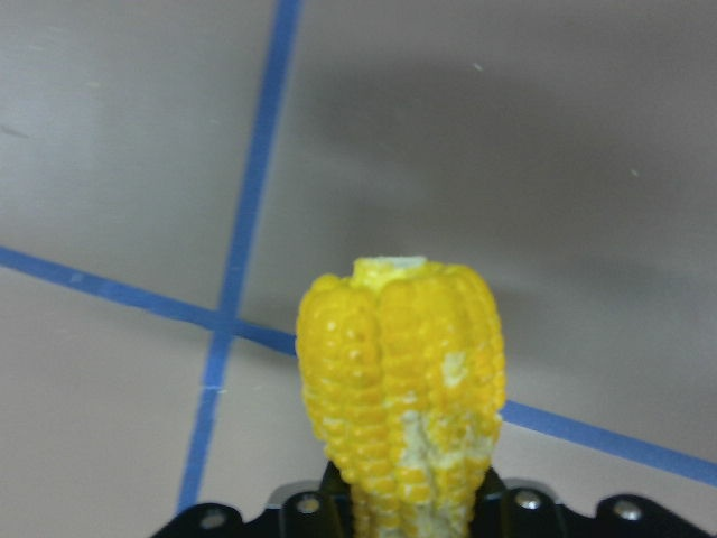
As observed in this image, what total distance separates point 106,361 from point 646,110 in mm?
247

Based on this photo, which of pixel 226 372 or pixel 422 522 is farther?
pixel 226 372

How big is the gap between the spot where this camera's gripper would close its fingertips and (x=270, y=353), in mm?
86

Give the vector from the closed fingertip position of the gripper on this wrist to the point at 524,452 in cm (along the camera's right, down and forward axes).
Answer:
(5.6, 1.8, 5.6)

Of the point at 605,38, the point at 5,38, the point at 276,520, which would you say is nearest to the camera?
the point at 276,520

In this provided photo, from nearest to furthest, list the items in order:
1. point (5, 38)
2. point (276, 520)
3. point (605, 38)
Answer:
point (276, 520), point (605, 38), point (5, 38)

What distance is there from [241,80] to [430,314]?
0.453 ft

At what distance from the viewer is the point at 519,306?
208 millimetres

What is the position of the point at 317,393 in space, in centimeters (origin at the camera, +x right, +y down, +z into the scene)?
(-1.0, 2.9, 12.3)

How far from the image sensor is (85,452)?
9.70 inches

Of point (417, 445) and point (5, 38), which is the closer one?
point (417, 445)

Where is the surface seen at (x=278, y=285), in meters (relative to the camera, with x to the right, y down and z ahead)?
(-0.035, 0.006, 0.220)

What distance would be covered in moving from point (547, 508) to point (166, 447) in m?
0.187

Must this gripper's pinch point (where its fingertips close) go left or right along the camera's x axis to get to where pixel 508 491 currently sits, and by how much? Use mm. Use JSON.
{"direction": "right", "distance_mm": 21}

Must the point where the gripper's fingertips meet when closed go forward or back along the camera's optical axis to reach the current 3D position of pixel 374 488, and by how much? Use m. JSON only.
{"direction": "back", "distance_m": 0.041}

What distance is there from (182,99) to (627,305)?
19.6 cm

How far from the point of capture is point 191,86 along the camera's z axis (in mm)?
210

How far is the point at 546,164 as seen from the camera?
0.650 ft

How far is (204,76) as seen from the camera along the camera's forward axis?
209 mm

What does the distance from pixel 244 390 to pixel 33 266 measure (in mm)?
111

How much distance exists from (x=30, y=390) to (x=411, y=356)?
0.213 metres

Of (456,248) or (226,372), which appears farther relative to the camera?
(226,372)

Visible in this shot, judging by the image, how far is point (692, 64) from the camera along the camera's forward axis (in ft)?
0.611

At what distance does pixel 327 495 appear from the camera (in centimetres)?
11.8

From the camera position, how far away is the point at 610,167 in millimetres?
195

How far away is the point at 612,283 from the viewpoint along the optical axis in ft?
0.663

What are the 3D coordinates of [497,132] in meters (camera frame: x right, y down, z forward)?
(0.052, -0.053, 0.198)
